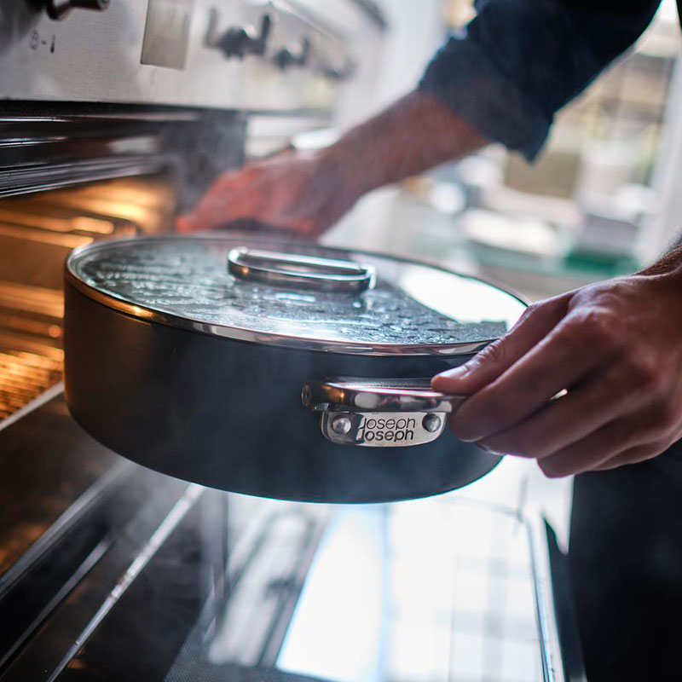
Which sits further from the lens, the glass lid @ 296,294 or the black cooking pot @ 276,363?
glass lid
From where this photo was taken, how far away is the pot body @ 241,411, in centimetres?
63.6
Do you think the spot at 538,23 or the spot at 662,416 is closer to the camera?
spot at 662,416
